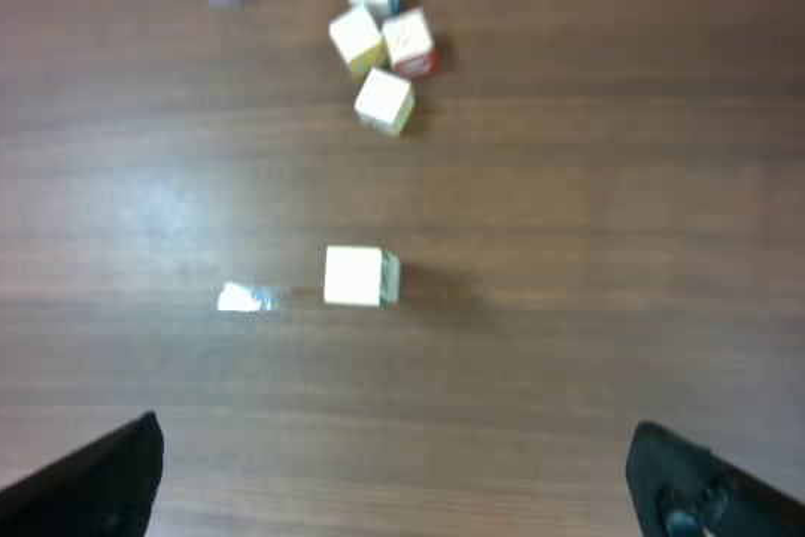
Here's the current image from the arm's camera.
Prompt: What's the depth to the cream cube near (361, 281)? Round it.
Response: It's about 10 inches away.

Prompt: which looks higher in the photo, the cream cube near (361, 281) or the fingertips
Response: In the photo, the cream cube near (361, 281) appears higher than the fingertips.

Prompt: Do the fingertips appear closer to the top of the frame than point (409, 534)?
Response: Yes.

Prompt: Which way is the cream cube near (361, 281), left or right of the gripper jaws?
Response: That's left.

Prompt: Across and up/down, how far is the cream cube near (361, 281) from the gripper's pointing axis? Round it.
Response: Go 1 inch to the left and 2 inches down.

